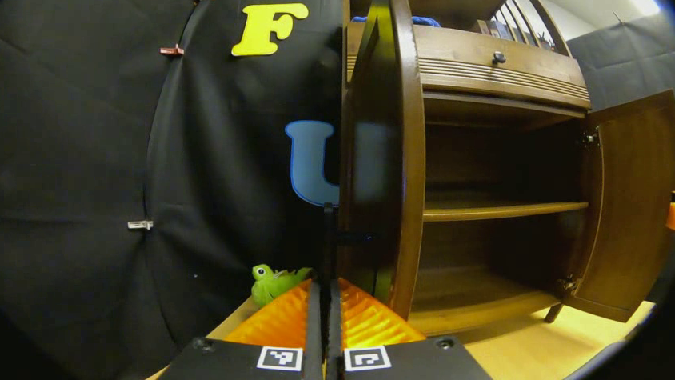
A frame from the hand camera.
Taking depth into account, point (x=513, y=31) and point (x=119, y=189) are 1417 millimetres apart.
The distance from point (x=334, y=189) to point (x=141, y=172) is 658 millimetres.
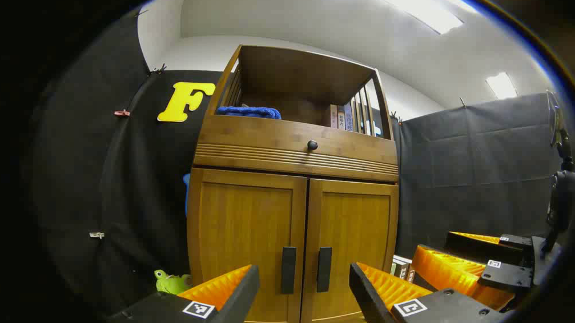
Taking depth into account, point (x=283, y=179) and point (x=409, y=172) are 1190 millimetres apart.
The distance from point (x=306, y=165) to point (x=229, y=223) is 251 millimetres.
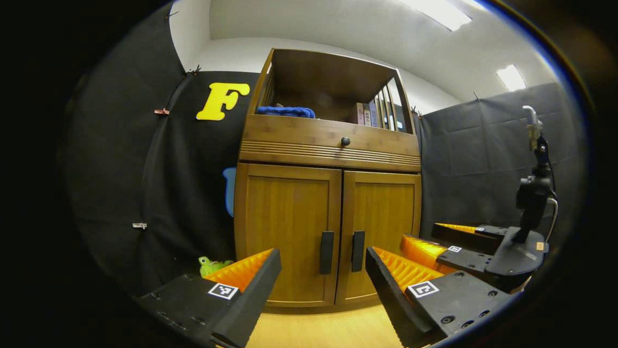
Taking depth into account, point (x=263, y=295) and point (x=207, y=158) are 915 millimetres apart.
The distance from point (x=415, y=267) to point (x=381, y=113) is 888 millimetres.
